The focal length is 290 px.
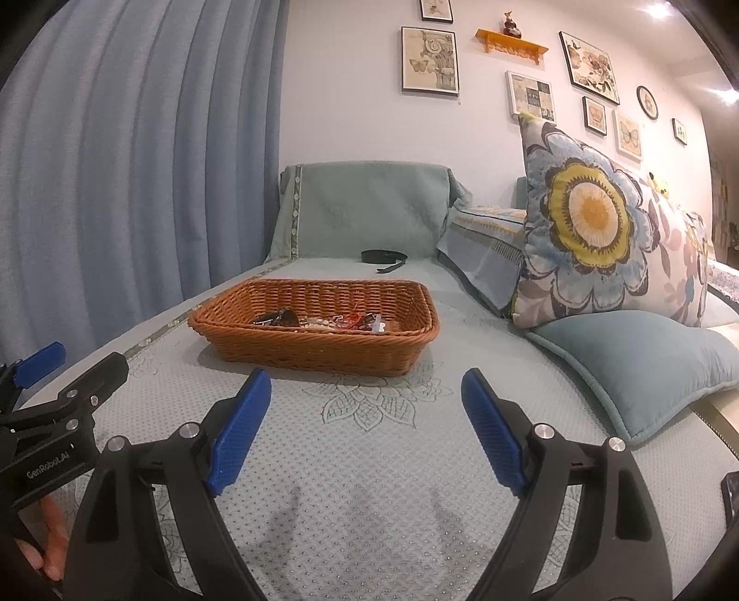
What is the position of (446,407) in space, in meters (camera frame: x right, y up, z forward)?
(0.074, -0.101, 0.250)

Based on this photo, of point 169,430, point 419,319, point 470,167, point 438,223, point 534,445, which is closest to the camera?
point 534,445

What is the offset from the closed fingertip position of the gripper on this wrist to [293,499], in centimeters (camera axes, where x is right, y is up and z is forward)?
(-5.0, -9.4, 2.1)

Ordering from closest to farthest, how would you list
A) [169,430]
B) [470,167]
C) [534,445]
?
[534,445]
[169,430]
[470,167]

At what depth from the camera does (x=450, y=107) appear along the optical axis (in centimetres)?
117.0

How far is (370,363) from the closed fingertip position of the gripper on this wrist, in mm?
163

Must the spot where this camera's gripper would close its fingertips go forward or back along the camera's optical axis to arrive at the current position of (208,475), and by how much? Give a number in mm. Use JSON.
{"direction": "back", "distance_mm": 74}

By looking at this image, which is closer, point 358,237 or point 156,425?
point 156,425

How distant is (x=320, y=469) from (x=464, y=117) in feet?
5.087

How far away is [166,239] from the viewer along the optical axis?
61.4 cm

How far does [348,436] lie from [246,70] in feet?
4.479

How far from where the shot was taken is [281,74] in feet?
3.645

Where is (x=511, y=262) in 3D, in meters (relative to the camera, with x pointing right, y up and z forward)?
(0.292, 0.077, 0.523)

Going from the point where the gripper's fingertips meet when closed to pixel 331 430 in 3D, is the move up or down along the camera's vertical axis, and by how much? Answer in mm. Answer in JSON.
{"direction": "down", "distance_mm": 72}

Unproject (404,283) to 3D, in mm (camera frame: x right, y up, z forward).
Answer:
(54, 25, 422)

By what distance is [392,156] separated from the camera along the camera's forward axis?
1277 millimetres

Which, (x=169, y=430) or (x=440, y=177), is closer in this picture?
(x=169, y=430)

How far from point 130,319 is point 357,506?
2.147 feet

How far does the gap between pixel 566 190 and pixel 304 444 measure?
47.7 cm

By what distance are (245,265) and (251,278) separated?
335mm

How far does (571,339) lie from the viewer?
1.057 ft

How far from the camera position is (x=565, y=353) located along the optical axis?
320mm

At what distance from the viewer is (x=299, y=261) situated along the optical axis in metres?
1.125

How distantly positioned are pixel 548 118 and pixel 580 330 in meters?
1.489

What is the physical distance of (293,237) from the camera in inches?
47.61

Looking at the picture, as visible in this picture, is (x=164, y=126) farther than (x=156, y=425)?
Yes

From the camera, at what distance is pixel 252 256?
1159 mm
